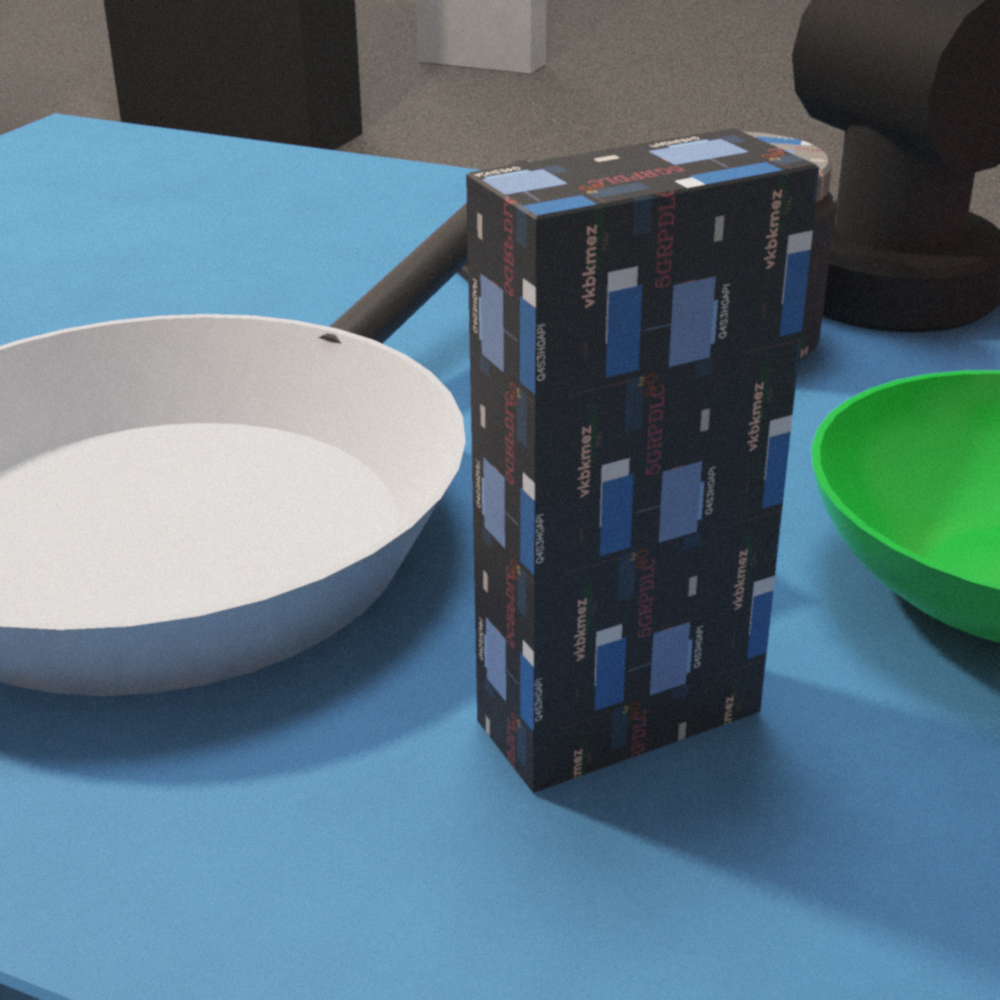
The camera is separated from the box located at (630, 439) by 15.5 inches.
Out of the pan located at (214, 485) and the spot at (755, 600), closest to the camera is the spot at (755, 600).
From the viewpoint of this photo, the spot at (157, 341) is 25.3 inches away.
